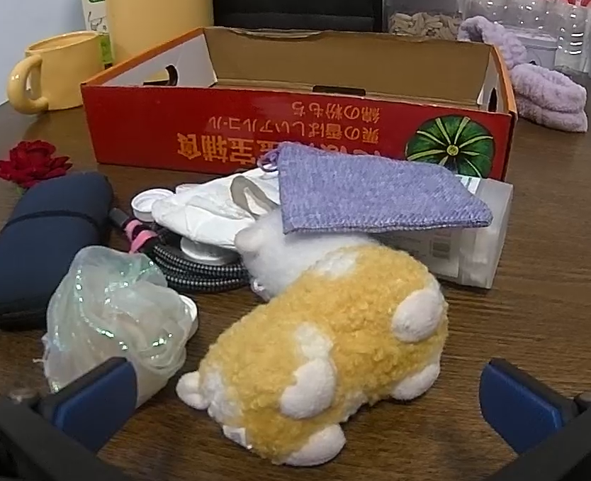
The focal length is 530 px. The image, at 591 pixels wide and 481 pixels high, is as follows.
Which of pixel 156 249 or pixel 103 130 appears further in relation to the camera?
pixel 103 130

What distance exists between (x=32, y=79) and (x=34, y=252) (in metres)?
0.382

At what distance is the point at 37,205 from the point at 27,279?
78mm

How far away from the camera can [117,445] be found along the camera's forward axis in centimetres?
20.2

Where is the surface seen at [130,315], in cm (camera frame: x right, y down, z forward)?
(-6.5, 2.9, 20.0)

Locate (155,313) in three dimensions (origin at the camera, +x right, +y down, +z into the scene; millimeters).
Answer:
(-57, 30, 208)

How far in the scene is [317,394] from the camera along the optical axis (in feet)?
0.564

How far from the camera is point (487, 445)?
7.73 inches

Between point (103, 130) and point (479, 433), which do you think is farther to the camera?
point (103, 130)

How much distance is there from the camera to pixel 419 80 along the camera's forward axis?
542 millimetres

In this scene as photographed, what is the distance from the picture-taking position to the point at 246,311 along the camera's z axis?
27.3cm

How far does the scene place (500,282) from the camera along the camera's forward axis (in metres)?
0.287

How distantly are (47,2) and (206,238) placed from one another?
0.896 meters

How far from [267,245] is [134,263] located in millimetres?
61

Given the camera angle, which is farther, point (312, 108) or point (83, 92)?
point (83, 92)

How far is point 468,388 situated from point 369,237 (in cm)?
8.4

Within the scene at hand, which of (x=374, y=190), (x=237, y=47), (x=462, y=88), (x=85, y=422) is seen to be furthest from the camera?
(x=237, y=47)

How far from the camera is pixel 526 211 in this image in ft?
1.166

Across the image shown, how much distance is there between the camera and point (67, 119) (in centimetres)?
55.1

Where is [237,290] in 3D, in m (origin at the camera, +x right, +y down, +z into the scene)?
(-0.032, 0.027, 0.288)

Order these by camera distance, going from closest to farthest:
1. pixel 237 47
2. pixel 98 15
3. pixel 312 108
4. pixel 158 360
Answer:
pixel 158 360 < pixel 312 108 < pixel 237 47 < pixel 98 15

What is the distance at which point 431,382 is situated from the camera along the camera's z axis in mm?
210

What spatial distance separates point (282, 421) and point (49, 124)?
1.631ft
